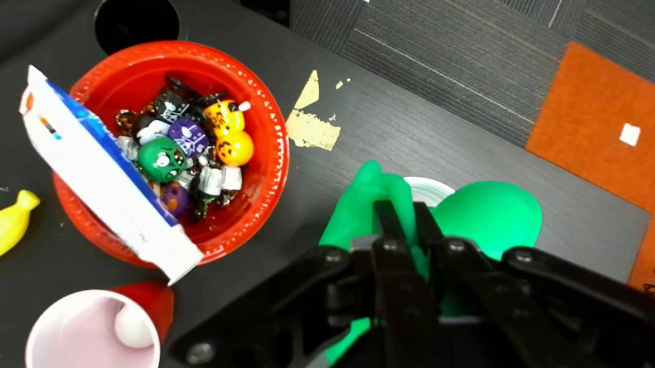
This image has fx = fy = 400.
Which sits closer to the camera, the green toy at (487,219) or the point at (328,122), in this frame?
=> the green toy at (487,219)
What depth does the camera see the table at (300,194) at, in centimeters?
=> 37.1 centimeters
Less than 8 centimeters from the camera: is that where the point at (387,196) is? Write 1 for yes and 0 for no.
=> 0
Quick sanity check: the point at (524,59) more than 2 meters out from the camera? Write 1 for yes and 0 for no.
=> 0
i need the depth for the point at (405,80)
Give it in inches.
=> 46.8 inches
